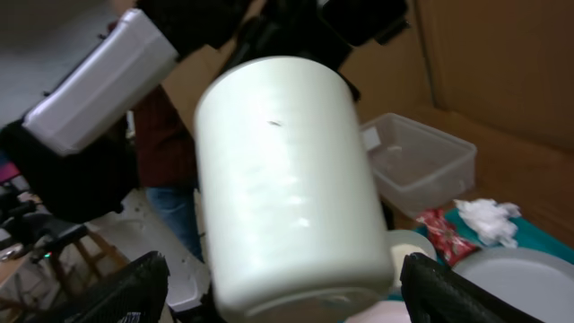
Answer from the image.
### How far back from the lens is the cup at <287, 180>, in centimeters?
About 8.3 centimeters

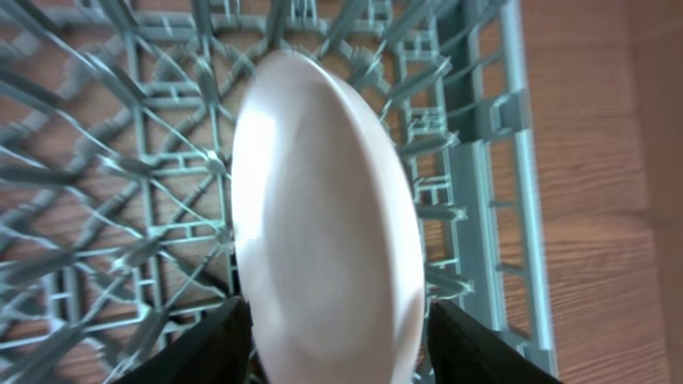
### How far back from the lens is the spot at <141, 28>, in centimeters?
About 25.3 centimeters

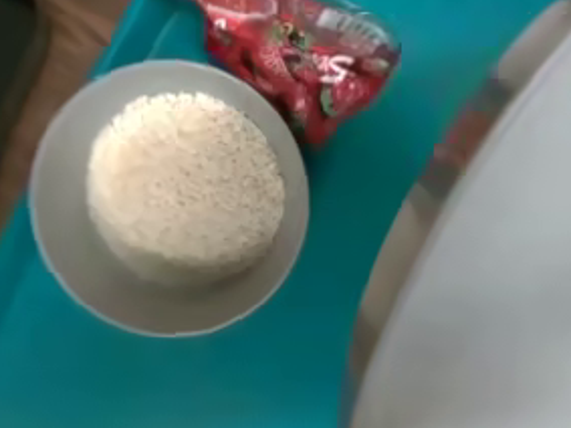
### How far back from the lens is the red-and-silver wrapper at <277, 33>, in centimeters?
About 29.8 centimeters

